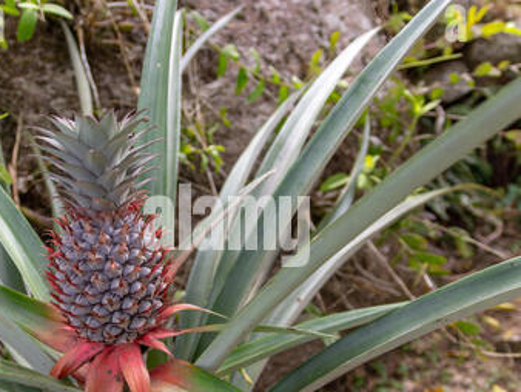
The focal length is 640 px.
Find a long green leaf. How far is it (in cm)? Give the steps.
Pixel: (211, 255)
Edges: (174, 354), (298, 91)
Size in the image = sqrt((298 - 174)^2 + (354 - 91)^2) = 291 px
Physical size: about 24.3 cm
Depth = focal length * physical size / size in the image = 640 * 24.3 / 291 = 53.4 cm
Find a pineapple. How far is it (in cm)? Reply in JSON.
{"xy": [107, 270], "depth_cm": 45.0}
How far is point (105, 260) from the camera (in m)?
0.45
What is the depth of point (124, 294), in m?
0.45
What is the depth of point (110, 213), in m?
0.46
